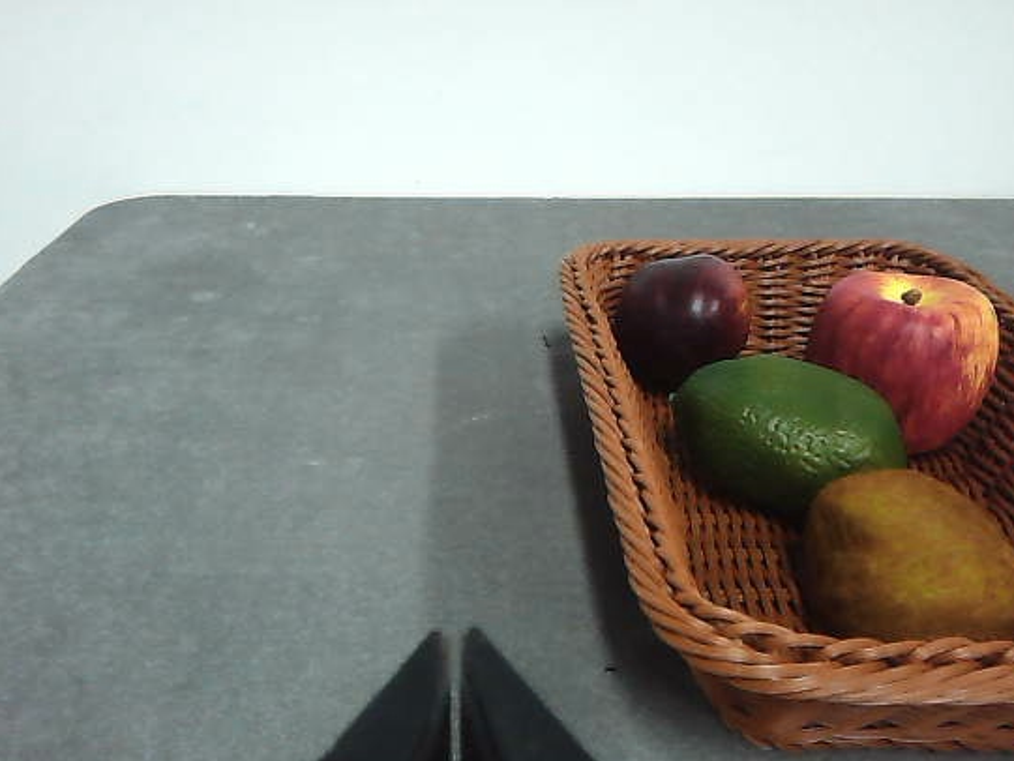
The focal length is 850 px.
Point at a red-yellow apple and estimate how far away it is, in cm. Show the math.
Pixel: (915, 336)
Edges: (842, 279), (979, 402)
Span in the image = √((979 - 842)² + (402 - 279)²) = 184 px
Physical span ≈ 7.0 cm
Distance from the camera = focal length × physical span / span in the image = 850 × 7.0 / 184 = 32.3 cm
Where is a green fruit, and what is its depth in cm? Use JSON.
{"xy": [773, 426], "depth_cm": 30.2}
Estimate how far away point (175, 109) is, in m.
0.661
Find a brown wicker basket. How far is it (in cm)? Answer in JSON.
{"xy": [707, 557], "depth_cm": 30.4}
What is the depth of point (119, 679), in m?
0.270
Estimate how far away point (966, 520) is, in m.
0.249
